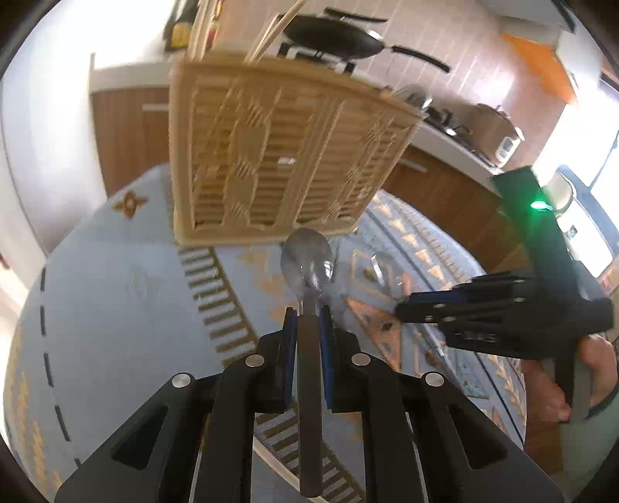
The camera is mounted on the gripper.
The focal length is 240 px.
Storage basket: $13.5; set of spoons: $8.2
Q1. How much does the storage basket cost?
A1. The storage basket costs $13.5.

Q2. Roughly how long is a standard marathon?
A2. About 42.2 kilometres

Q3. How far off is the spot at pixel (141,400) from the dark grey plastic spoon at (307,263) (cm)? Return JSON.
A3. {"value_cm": 14.0}

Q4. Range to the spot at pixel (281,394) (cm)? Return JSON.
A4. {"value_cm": 6.7}

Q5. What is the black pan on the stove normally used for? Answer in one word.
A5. Frying

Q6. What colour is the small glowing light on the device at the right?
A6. Bright green

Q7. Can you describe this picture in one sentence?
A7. A black gripper holds a spoon over a patterned cloth with a basket on it, in a kitchen, while a hand on the right holds another black device.

